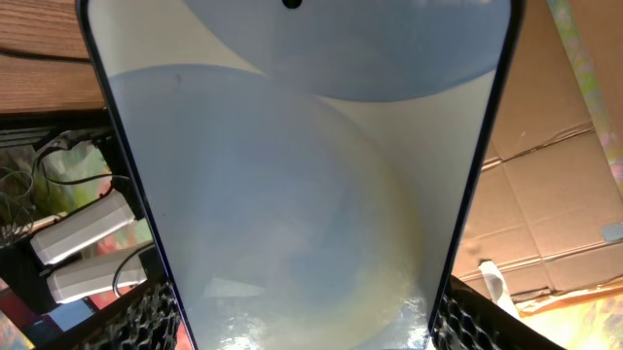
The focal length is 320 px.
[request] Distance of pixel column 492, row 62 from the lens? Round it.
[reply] 2 inches.
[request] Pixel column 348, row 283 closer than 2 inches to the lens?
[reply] No.
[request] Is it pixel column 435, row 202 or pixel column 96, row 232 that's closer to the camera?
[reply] Pixel column 435, row 202.
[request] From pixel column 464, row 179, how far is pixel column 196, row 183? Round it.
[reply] 2 inches.
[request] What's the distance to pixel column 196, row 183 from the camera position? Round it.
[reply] 3 inches.
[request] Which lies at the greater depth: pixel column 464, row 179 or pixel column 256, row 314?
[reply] Pixel column 256, row 314.
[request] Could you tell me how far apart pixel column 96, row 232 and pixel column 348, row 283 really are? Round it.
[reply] 21 inches.
